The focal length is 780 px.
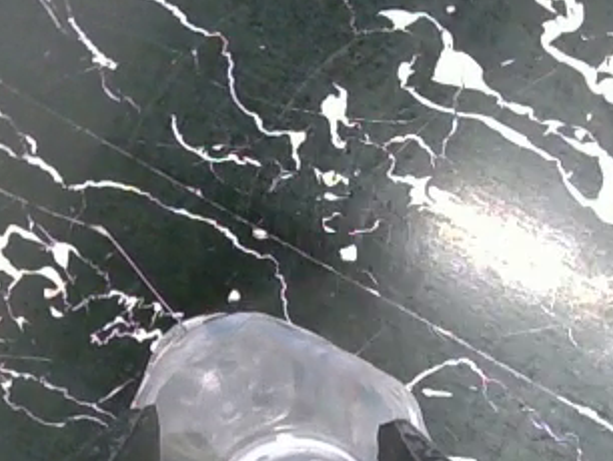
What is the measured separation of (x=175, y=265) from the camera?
31.6cm

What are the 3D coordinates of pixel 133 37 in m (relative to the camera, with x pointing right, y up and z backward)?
(-0.069, 0.076, -0.319)

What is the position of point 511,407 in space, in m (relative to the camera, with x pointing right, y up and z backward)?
(0.080, -0.070, -0.302)

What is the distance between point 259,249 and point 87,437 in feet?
0.352

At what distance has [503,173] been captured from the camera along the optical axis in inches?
11.98

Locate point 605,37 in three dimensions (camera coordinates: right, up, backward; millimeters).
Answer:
(111, 71, -302)

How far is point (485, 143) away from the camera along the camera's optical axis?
305 millimetres

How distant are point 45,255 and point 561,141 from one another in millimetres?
209

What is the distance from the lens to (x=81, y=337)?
1.045ft

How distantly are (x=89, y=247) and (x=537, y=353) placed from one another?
0.184 meters

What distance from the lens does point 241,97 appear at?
1.031ft

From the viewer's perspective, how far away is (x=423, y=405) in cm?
30.5

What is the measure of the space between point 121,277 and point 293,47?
0.374ft

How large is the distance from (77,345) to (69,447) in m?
0.043

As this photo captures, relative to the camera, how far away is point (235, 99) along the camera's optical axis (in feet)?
1.032

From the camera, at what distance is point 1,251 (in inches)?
12.69

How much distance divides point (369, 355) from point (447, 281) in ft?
0.138

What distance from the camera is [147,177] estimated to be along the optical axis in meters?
0.317
